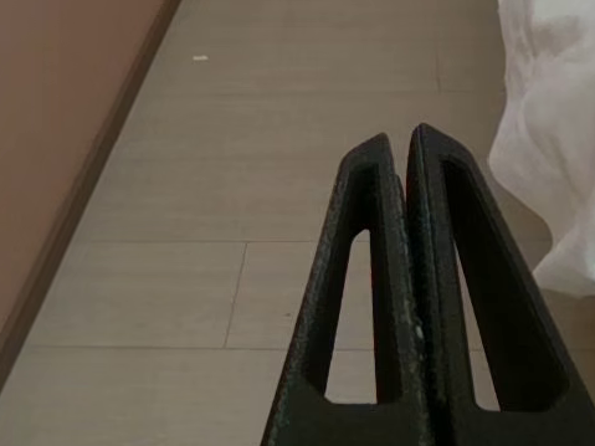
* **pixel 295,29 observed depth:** 170 cm.
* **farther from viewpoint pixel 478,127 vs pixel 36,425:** Pixel 478,127.
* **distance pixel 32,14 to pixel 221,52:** 57 cm.
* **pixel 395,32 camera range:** 165 cm.
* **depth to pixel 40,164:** 115 cm.
